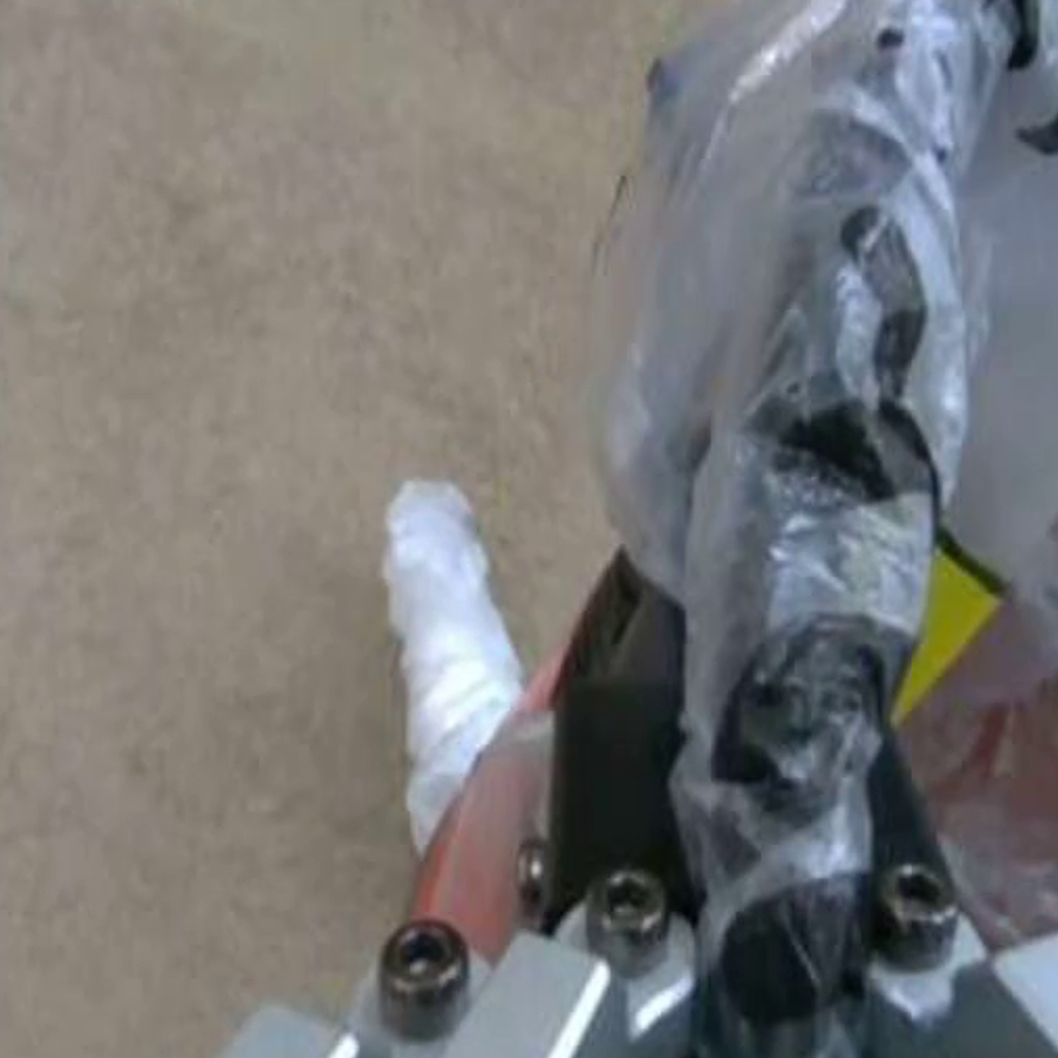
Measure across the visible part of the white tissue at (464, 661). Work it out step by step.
Real size ≈ 4.9 cm
Edge pixels: (401, 668), (517, 656)
Size in pixels = sqrt((517 - 401)^2 + (668 - 656)^2) = 117 px
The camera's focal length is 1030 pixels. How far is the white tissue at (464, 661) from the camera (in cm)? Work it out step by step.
Depth = focal length * real size / size in pixels = 1030 * 4.9 / 117 = 43.1 cm
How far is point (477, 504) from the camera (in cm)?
51.8
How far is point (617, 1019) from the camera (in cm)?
8.8
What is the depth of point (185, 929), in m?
0.417
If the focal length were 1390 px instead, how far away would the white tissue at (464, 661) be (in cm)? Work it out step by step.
Depth = focal length * real size / size in pixels = 1390 * 4.9 / 117 = 58.2 cm
